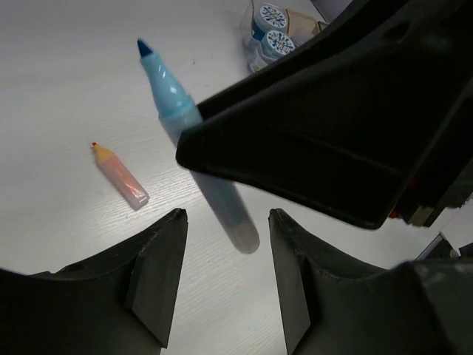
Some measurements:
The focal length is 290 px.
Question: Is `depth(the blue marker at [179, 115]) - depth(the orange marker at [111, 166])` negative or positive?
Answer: Negative.

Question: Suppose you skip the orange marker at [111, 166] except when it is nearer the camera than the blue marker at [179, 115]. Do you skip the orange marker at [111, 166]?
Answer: Yes.

